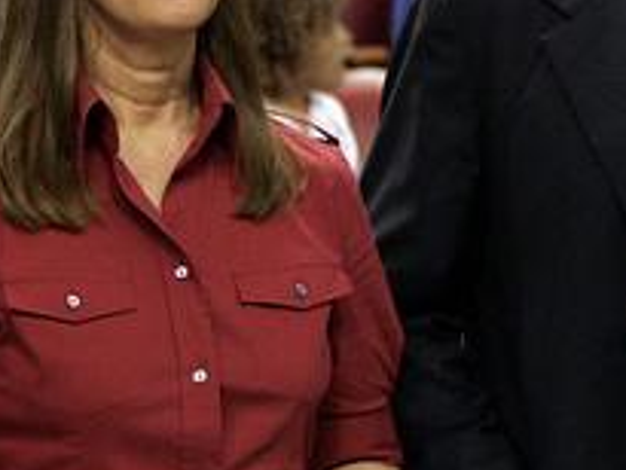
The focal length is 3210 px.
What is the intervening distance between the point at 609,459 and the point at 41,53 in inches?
26.0

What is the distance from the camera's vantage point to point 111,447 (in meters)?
2.86

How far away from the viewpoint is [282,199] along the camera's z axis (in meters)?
2.96

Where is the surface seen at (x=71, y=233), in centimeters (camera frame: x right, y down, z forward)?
(-22, 0, 288)

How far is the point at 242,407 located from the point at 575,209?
39cm

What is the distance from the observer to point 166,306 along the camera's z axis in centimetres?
288

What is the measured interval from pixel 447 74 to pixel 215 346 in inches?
15.5

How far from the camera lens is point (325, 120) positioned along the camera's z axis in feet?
18.4

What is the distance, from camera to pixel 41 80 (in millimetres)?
2924

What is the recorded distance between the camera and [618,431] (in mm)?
3048

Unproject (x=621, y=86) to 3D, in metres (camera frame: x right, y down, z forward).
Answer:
(0.30, -0.14, 3.08)

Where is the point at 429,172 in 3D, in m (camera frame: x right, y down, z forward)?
(0.11, -0.06, 3.08)

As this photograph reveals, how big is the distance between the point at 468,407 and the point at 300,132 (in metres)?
0.31

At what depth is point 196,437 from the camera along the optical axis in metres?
2.87

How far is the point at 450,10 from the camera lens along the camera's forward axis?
10.2 feet

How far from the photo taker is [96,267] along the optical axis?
288cm

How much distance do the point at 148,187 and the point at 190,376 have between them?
0.19m

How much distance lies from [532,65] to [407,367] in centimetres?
32
